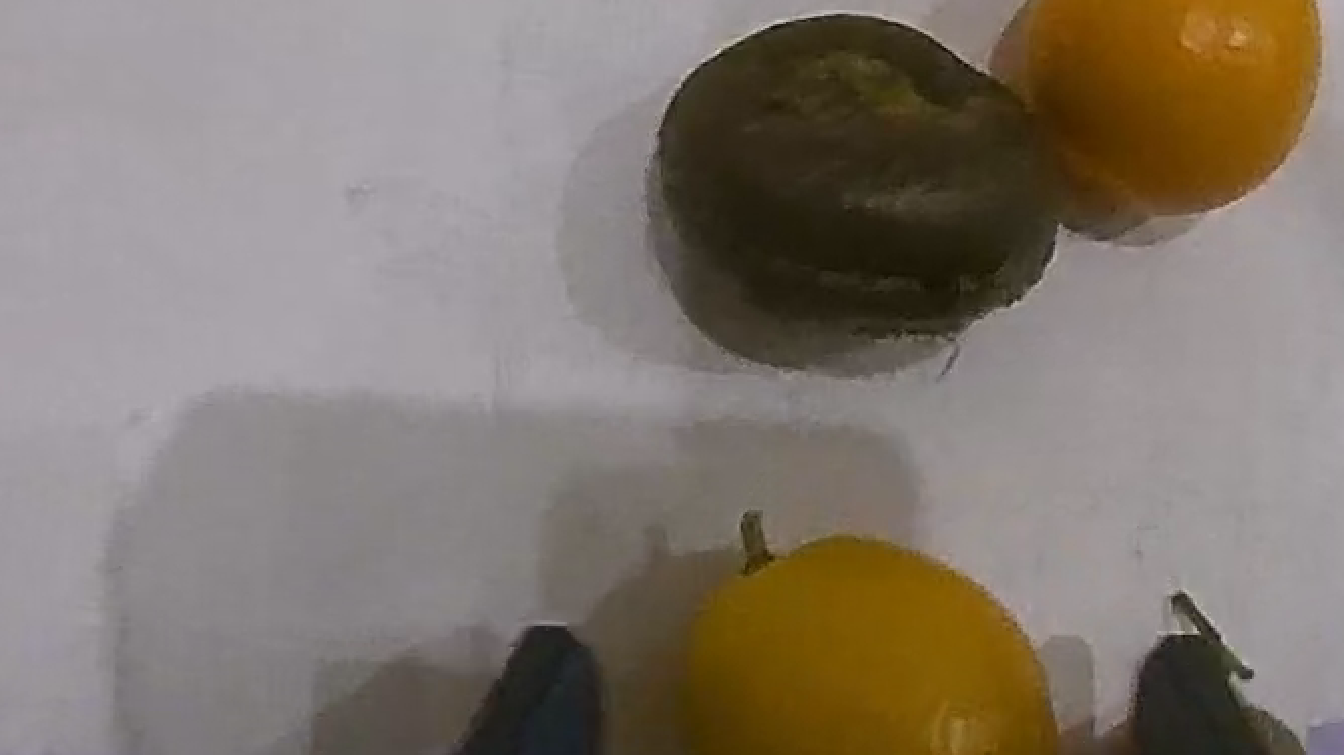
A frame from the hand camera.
Query: Is the dark wrinkled fruit more than 2.4 centimeters in width? Reply YES or NO.
Result: YES
Query: Measure how far the orange @ (868, 729) and the dark wrinkled fruit @ (852, 187) are from each other. Give it in centimeters.
Result: 5.1 centimeters
Query: I want to know how far the orange is from the camera. Give it in centimeters.
Result: 10.9 centimeters
